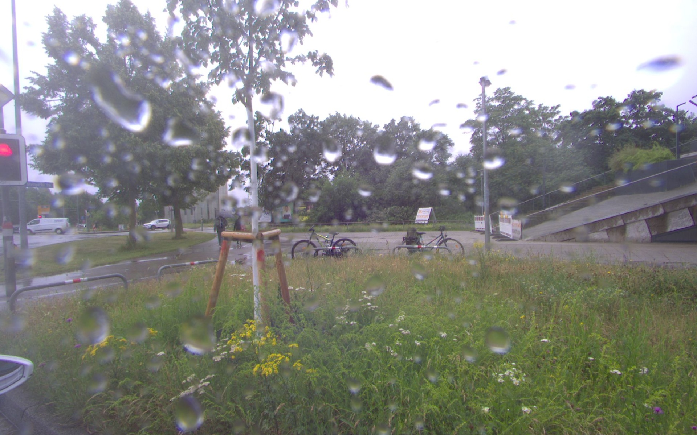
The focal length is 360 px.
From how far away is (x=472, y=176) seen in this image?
138ft

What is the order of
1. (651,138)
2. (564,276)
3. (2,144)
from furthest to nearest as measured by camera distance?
(651,138) → (2,144) → (564,276)

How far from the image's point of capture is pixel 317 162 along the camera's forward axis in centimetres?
4991

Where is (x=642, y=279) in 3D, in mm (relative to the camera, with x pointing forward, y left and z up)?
(5195, -4273, -774)

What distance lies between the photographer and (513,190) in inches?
1501

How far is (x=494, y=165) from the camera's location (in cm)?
3911

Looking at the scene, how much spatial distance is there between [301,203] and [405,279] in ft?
140

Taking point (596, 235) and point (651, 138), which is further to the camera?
point (651, 138)

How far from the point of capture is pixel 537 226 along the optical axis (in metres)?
19.0

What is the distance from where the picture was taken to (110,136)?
15.0 m

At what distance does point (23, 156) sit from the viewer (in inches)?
284

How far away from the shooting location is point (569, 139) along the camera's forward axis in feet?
119

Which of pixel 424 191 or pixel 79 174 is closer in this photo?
pixel 79 174

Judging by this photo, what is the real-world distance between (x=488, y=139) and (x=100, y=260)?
13248 mm

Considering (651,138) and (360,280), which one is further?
(651,138)

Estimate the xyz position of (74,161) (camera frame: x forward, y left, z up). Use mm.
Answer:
(14084, 10850, 2384)

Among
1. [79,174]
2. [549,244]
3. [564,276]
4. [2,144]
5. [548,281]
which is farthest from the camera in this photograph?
[79,174]

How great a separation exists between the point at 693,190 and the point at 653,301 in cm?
1222

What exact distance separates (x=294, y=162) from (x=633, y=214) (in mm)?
40580

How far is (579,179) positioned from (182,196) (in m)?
35.9

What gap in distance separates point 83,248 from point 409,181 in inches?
1456

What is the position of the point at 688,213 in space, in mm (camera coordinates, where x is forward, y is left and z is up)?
(12227, -11650, 340)

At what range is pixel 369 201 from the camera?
43869 mm
